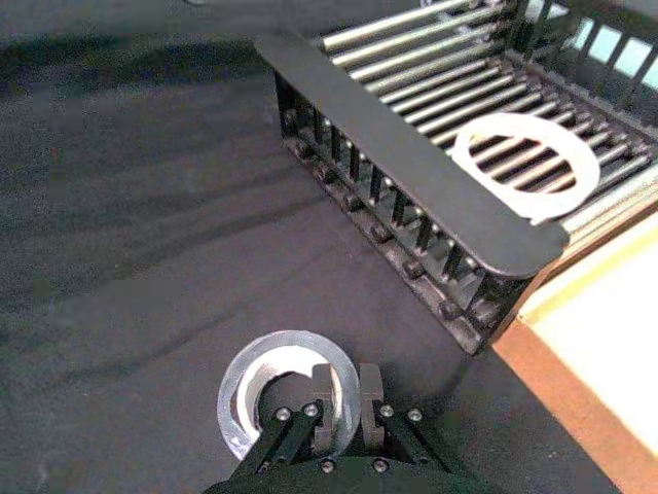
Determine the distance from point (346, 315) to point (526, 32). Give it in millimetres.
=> 312
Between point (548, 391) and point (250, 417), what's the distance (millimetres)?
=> 141
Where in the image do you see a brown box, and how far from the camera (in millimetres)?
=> (607, 341), 218 mm
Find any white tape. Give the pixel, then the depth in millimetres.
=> (526, 166), 296 mm
